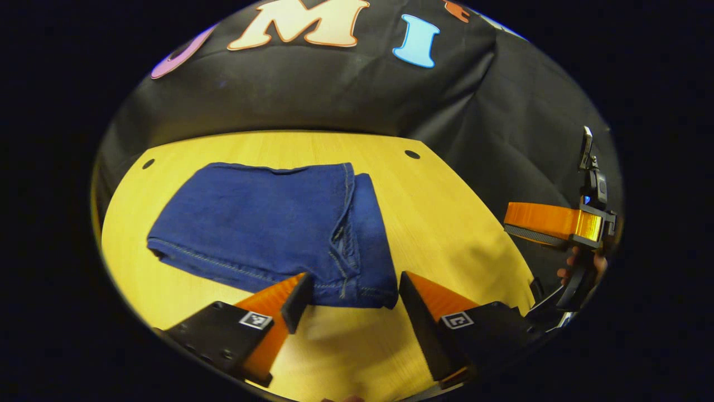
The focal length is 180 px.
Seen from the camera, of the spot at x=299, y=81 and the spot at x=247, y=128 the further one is the spot at x=247, y=128.
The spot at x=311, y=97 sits 12 inches from the camera.
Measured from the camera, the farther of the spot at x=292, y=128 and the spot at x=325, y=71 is the spot at x=292, y=128.
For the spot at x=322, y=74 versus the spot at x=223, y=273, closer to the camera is the spot at x=223, y=273.
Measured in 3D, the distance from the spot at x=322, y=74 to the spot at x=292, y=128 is 7 inches.
